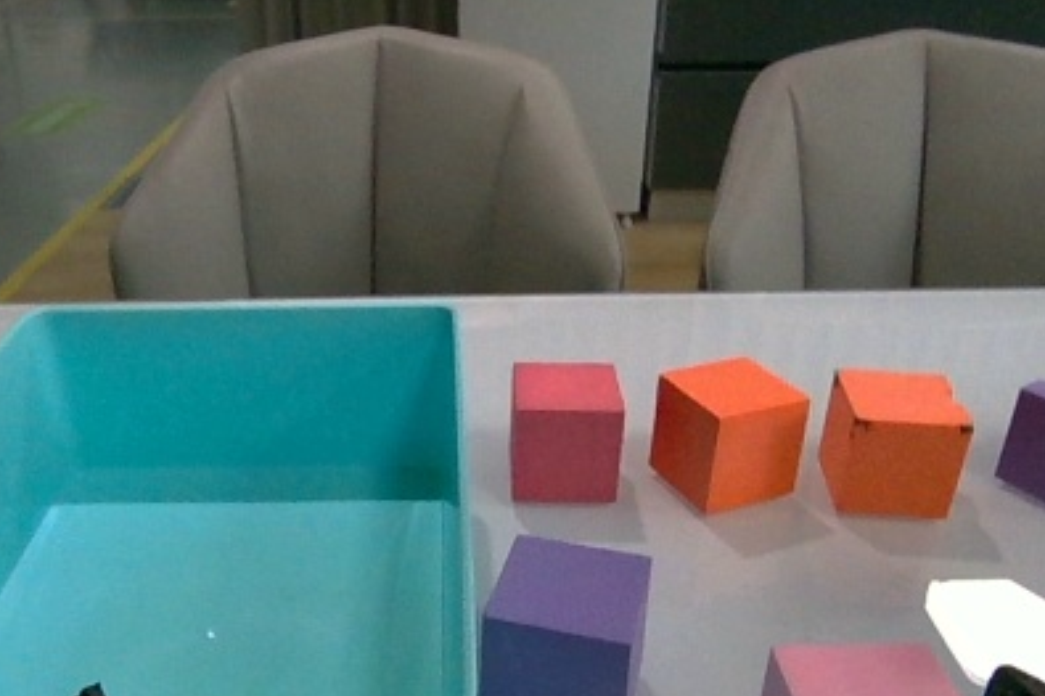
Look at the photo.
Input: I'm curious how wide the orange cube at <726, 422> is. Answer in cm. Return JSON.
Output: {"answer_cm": 8.0}
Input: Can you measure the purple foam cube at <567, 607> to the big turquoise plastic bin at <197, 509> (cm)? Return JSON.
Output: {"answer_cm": 25.4}
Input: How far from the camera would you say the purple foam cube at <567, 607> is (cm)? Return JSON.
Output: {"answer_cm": 40.8}
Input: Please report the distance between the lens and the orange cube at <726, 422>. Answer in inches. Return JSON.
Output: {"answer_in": 21.5}
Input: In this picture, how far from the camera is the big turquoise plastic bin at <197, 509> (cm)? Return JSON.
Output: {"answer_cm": 58.4}
